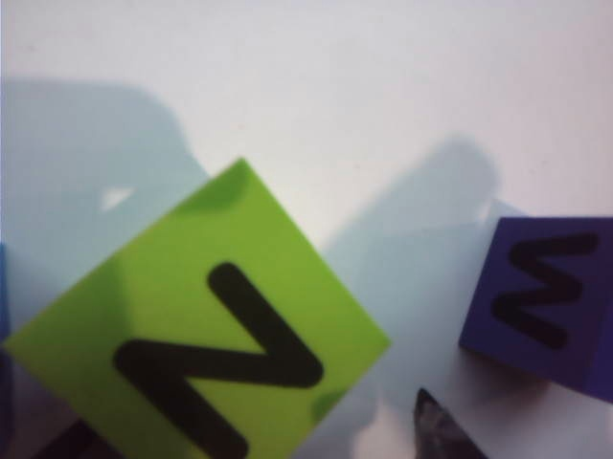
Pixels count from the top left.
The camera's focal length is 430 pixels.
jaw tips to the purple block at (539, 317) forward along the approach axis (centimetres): 3.9
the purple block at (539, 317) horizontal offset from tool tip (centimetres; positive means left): -7.7
